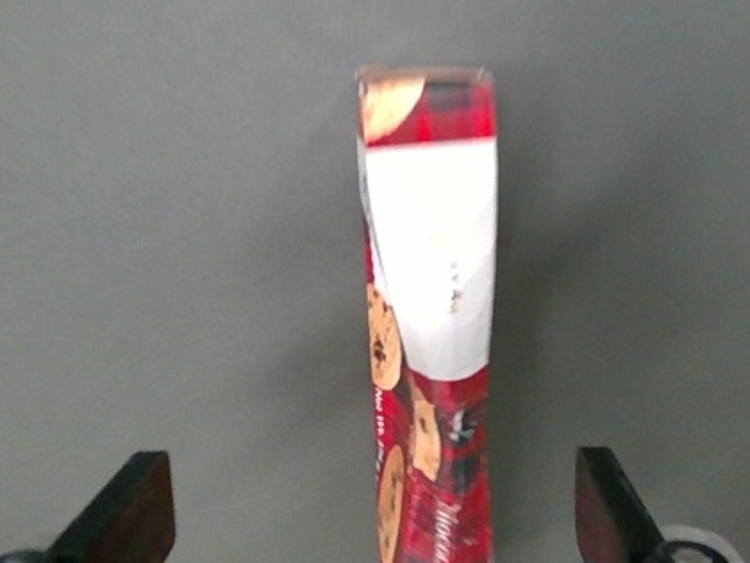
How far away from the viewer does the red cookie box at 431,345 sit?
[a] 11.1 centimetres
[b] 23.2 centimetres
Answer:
[b]
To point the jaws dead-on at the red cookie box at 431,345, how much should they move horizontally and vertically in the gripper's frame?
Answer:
Right by 1.7 centimetres; up by 0.2 centimetres.
